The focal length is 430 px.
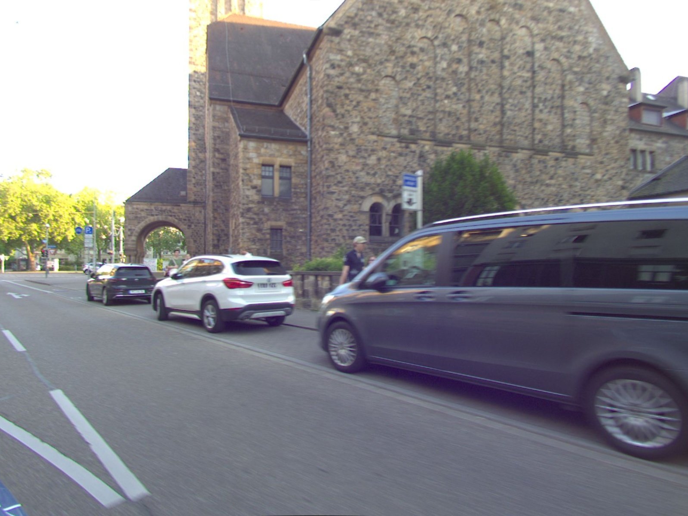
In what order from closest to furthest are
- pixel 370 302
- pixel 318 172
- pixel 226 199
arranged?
1. pixel 370 302
2. pixel 318 172
3. pixel 226 199

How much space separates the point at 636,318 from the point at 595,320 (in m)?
0.26

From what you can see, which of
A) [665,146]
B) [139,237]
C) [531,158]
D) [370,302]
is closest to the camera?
[370,302]

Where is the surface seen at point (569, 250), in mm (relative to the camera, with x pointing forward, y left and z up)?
(3605, -1826, 57)

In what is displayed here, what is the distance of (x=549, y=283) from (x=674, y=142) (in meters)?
30.7

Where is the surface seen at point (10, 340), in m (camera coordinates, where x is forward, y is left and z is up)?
(7.83, 6.39, -1.53)

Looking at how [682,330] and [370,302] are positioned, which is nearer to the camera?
[682,330]

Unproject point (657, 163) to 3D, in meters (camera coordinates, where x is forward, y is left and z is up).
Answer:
(26.84, -18.62, 5.51)

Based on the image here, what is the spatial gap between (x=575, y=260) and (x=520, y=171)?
18.6 m

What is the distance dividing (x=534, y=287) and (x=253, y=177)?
1639cm

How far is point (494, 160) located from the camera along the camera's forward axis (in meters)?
20.2

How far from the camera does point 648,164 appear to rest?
1063 inches

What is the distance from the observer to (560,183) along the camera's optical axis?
21414 millimetres

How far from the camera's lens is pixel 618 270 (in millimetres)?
3338

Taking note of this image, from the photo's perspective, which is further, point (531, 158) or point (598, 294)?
point (531, 158)

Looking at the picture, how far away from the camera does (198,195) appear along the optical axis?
3944cm

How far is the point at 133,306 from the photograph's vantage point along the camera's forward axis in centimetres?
1435

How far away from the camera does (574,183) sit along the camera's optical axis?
21667 mm

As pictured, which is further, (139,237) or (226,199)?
(139,237)

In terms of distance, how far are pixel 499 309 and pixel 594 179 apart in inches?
846

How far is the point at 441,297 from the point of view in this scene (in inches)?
176

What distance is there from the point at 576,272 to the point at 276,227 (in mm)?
16307

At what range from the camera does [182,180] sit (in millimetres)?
41408
